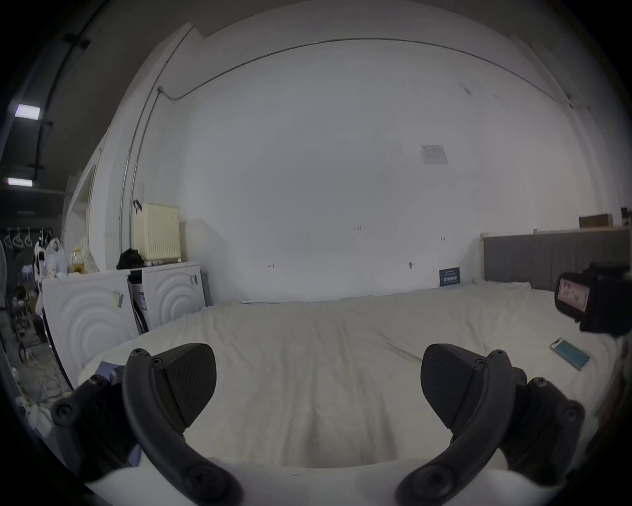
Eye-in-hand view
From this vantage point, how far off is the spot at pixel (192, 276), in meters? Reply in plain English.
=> Maybe 1.22 m.
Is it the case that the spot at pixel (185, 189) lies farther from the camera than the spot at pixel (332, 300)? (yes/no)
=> Yes
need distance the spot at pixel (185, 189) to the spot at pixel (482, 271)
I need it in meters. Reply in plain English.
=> 2.67 m or so.
